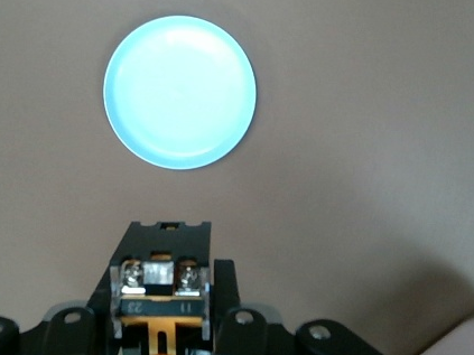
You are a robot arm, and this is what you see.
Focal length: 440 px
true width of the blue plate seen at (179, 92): 0.188 meters.
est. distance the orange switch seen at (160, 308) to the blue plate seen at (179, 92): 0.436 meters.
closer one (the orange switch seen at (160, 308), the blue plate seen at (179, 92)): The orange switch.
